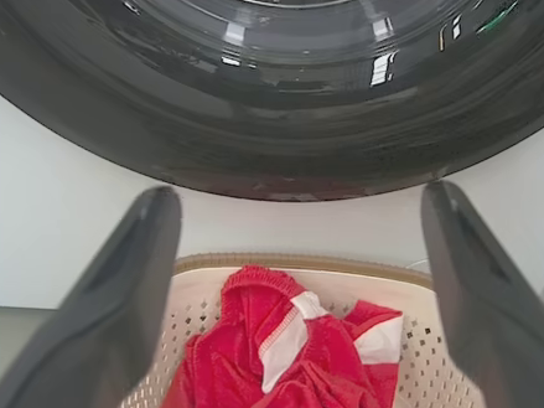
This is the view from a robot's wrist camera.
pixel (x=460, y=101) depth (from camera) = 39.9 cm
closest between pixel (x=179, y=48) and pixel (x=247, y=397) = pixel (x=179, y=48)
pixel (x=195, y=103) observed depth = 41.3 cm
pixel (x=157, y=122)–pixel (x=460, y=101) distance = 20.8 cm
pixel (x=294, y=407) depth value = 39.8 cm
distance camera to pixel (x=34, y=117) = 42.0 cm
distance from pixel (x=195, y=103) to pixel (x=294, y=407) = 20.9 cm
